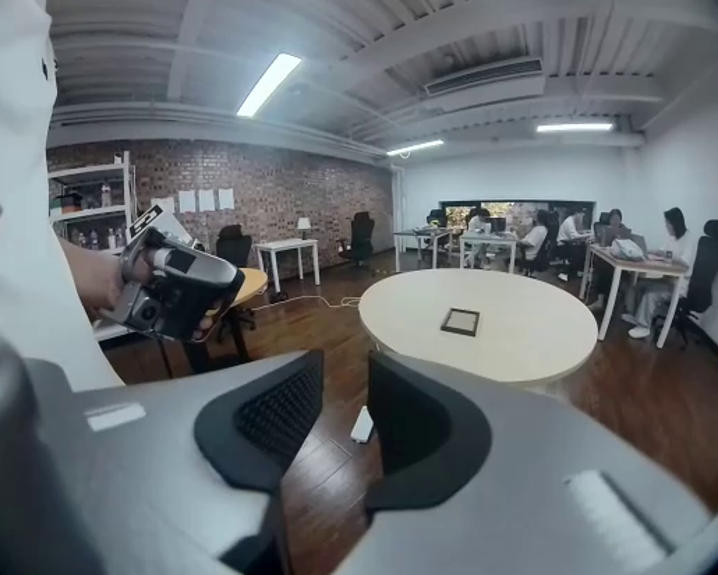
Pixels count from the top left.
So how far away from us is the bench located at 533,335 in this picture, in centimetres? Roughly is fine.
Around 50cm

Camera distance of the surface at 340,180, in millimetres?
Around 3422mm

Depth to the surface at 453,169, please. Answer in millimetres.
Around 3656mm

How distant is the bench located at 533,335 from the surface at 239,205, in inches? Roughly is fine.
Around 113in

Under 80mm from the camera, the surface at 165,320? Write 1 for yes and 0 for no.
0

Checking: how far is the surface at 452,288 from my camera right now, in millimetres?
Around 891mm

